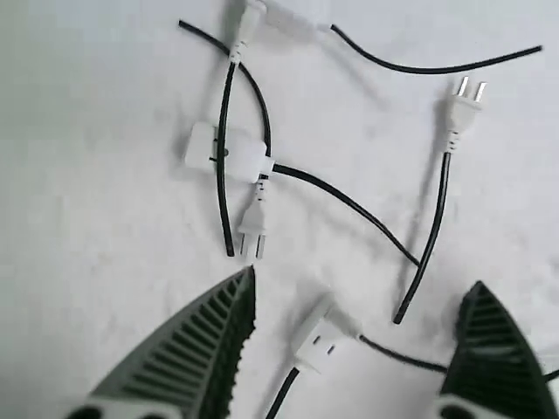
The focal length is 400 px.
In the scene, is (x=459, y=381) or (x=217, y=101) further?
(x=217, y=101)

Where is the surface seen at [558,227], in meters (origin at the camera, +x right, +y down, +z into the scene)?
(0.198, 0.015, 0.273)

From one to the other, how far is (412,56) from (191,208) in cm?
17.1

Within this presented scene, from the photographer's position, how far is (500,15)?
24.6cm

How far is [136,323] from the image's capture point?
27.1cm

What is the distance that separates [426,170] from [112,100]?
206mm

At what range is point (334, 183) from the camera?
0.268 m

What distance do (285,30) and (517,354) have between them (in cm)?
22.0

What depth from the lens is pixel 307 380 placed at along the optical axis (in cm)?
28.4

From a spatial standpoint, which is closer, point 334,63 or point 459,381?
point 459,381

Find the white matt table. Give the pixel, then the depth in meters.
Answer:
(79,174), 0.252 meters

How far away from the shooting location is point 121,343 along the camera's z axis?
0.272m

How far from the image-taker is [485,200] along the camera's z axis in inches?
10.52

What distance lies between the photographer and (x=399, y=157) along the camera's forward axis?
0.260 metres

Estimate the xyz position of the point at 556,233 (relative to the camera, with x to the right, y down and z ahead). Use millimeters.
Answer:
(197, 19, 274)

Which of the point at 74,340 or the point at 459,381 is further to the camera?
the point at 74,340

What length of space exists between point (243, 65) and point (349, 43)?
6.9cm

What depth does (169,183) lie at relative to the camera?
0.854ft
